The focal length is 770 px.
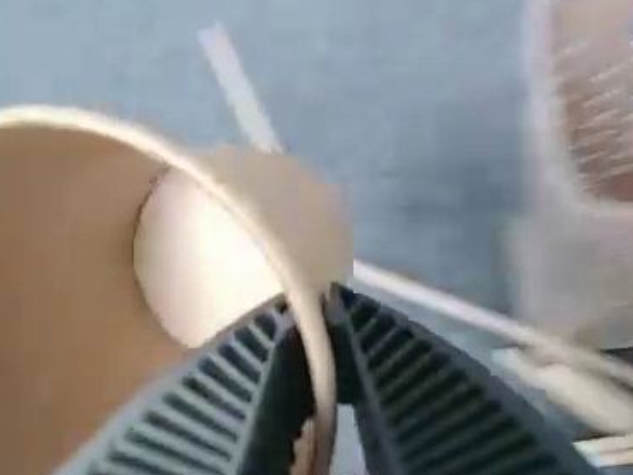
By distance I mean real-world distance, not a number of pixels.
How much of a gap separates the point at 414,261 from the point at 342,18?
148 mm

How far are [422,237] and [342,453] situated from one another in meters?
0.102

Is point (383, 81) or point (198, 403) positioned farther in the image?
point (383, 81)

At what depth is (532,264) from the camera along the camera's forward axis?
346 mm

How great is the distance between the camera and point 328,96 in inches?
15.77

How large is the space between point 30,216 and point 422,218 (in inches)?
8.93

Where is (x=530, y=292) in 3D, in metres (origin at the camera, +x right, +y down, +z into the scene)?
(0.095, 0.025, 0.341)

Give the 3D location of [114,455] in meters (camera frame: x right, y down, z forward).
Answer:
(-0.023, 0.025, 0.093)

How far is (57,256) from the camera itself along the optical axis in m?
0.176

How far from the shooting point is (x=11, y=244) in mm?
166

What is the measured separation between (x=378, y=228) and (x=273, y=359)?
0.857 ft

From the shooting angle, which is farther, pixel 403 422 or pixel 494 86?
pixel 494 86

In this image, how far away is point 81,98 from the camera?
0.429m

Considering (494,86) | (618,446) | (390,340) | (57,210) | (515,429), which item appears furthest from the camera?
(494,86)

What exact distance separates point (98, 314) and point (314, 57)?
258mm

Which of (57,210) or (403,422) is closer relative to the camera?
(403,422)

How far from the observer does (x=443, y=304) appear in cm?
34.7

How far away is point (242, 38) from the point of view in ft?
1.393

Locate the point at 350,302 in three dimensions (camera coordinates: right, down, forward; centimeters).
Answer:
(0.6, 1.1, 12.6)

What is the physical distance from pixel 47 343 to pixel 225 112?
0.823 feet

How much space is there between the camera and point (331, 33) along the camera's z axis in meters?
0.415

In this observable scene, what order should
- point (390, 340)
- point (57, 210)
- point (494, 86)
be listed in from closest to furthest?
point (390, 340), point (57, 210), point (494, 86)

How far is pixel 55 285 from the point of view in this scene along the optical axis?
17.7 cm
